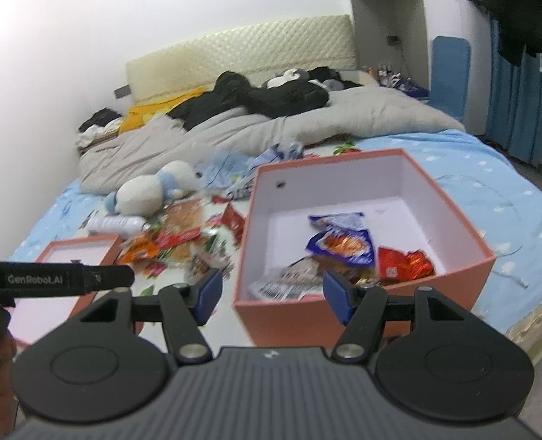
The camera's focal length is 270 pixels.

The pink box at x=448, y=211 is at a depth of 0.334 m.
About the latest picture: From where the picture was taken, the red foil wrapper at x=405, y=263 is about 0.379 m away.
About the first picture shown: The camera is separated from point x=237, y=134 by 0.813 m.
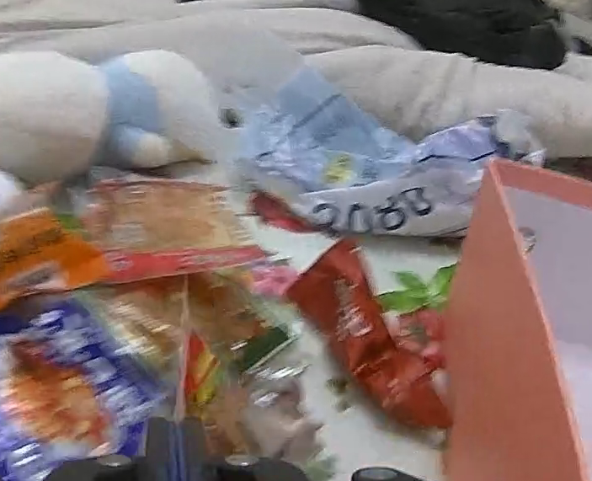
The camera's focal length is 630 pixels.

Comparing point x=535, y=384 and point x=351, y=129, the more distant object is point x=351, y=129.
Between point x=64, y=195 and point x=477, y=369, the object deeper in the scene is point x=64, y=195.
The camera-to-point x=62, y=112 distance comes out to 0.420 m.
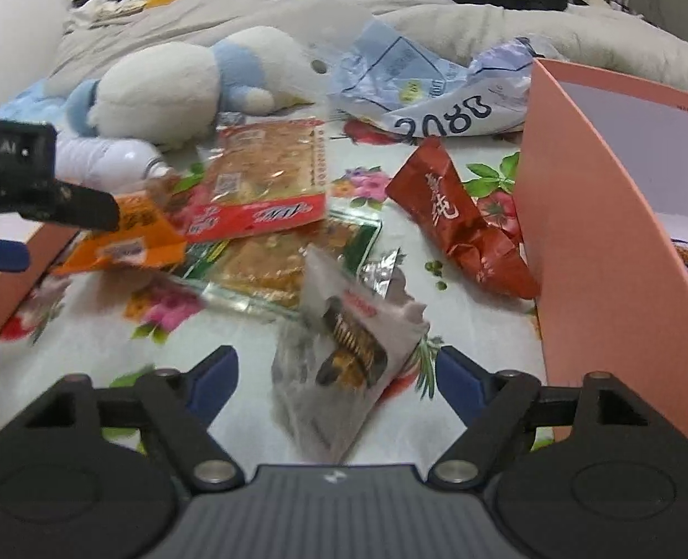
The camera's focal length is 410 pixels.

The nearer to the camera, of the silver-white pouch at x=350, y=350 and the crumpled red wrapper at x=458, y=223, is the silver-white pouch.
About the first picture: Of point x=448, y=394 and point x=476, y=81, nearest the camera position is point x=448, y=394.
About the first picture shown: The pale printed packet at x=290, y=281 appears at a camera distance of 0.364 m.
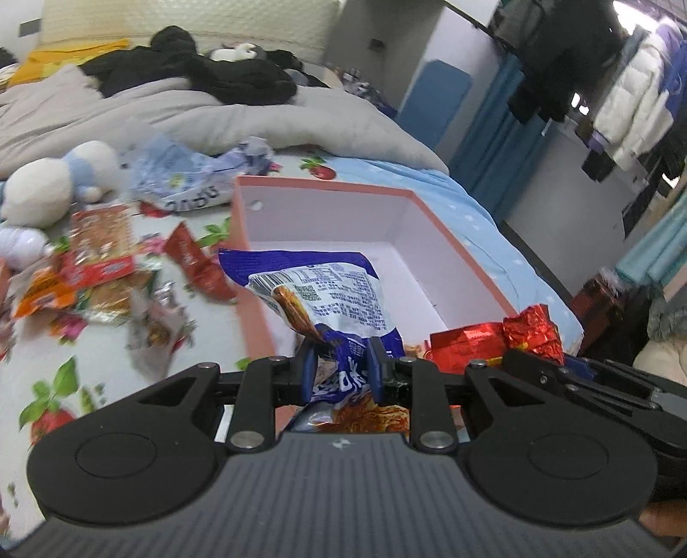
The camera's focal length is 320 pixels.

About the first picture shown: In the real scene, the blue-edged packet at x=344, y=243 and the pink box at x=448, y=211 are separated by 0.180 m, point to point.
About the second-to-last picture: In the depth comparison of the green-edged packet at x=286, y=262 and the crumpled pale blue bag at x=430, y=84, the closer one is the green-edged packet.
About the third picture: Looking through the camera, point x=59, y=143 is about 0.321 m away.
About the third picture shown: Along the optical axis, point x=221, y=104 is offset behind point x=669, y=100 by 0.145 m.
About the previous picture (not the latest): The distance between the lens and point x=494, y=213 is 0.298 m.
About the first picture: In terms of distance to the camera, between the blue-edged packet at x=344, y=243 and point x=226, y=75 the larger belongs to point x=226, y=75.
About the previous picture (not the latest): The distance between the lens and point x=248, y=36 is 0.367 m.
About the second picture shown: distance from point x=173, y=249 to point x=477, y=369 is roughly 0.200 m
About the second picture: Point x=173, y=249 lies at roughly 0.390 m from the camera.
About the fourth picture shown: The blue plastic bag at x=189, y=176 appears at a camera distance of 0.512 m.
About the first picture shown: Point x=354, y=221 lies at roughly 0.488 m from the camera.
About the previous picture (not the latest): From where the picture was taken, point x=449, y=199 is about 0.252 m away.
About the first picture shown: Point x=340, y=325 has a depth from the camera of 0.275 m.
